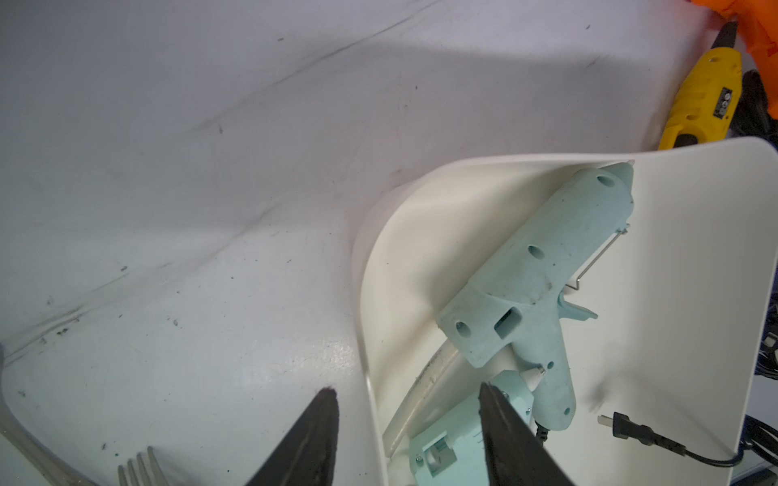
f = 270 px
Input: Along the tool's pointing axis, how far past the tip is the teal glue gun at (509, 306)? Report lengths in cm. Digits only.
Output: 5.9
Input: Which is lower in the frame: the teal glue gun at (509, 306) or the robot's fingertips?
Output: the robot's fingertips
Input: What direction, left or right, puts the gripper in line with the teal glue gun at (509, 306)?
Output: right
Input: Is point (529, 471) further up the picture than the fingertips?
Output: no
